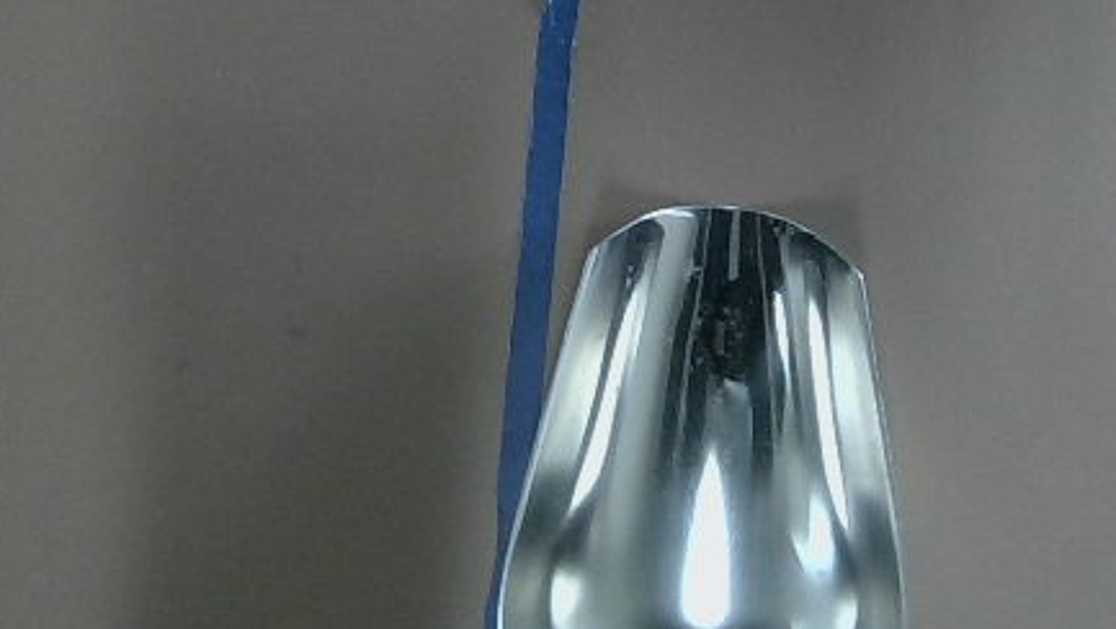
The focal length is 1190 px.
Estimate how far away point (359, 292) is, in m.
0.322
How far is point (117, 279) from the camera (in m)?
0.321
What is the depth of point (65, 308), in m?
0.321
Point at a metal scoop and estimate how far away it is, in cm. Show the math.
Position in the image: (702, 619)
Edge pixels: (521, 502), (890, 502)
Size in the image = 890 − 521 = 369 px
Physical size ≈ 9.6 cm
Distance = focal length × physical size / size in the image = 1190 × 9.6 / 369 = 31.0 cm
